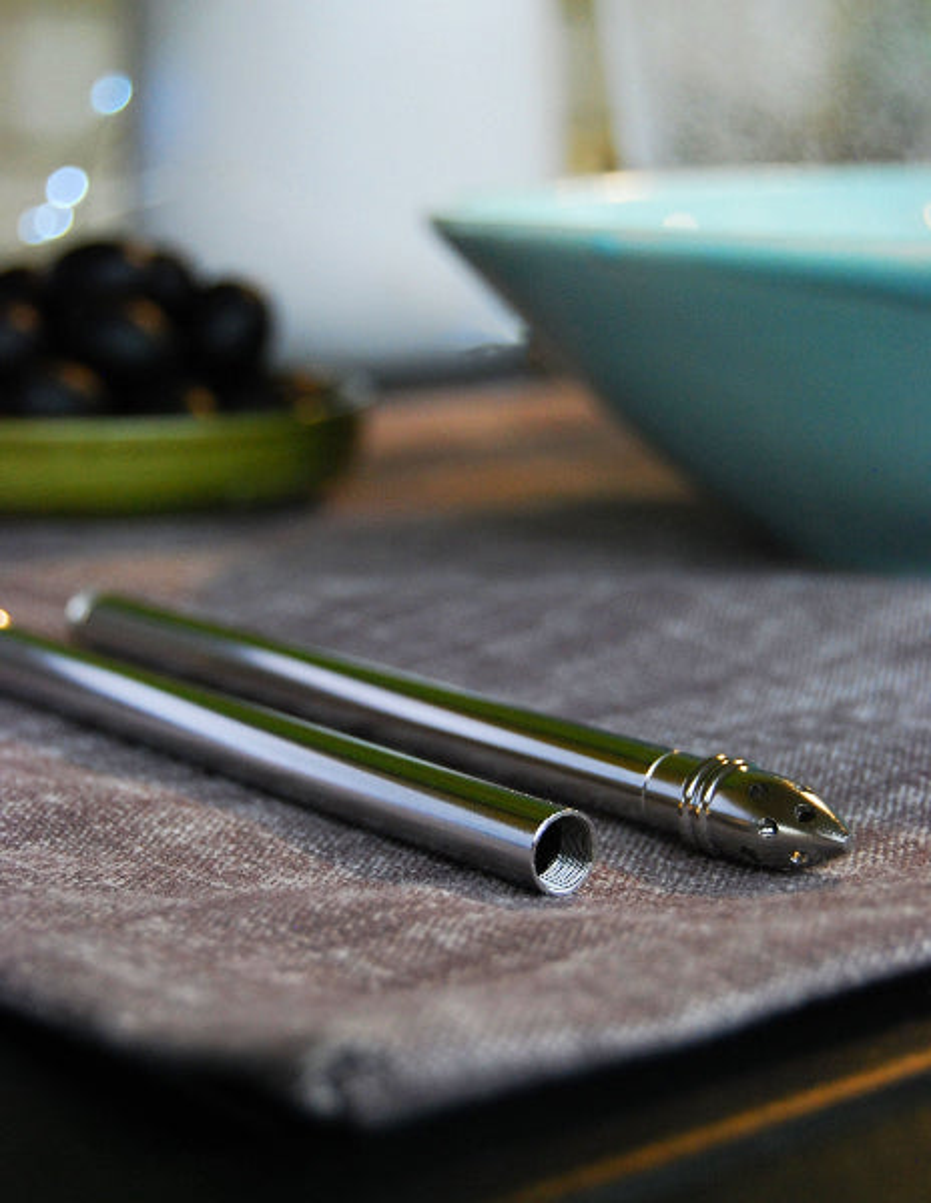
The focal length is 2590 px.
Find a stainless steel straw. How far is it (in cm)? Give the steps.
Pixel: (484, 738)
Opposite edges: (69, 612), (845, 847)
Apparent size = √((845 − 69)² + (847 − 612)²) = 811 px
True size ≈ 10.6 cm
Distance = focal length × true size ÷ apparent size = 2590 × 10.6 ÷ 811 = 33.9 cm
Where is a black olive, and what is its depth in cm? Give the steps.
Pixel: (125, 341)
Opposite edges: (73, 327), (177, 355)
Apparent size = √((177 − 73)² + (355 − 327)²) = 108 px
True size ≈ 2.1 cm
Distance = focal length × true size ÷ apparent size = 2590 × 2.1 ÷ 108 = 50.4 cm
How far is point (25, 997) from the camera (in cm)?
28.7
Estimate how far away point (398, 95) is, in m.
0.650
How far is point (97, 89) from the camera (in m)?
0.653
